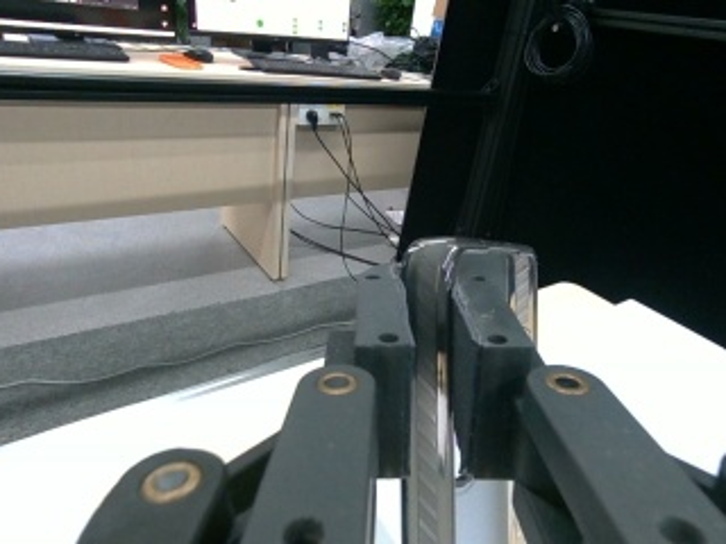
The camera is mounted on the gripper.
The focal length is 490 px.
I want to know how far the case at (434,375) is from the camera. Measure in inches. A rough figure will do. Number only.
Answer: 4
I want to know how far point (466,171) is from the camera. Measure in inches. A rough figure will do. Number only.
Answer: 60
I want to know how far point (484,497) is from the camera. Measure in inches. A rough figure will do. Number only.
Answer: 4
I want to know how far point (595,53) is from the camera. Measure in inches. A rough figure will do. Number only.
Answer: 47
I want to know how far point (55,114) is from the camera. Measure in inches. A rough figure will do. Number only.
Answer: 51
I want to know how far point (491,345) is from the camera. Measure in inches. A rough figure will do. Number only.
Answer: 3
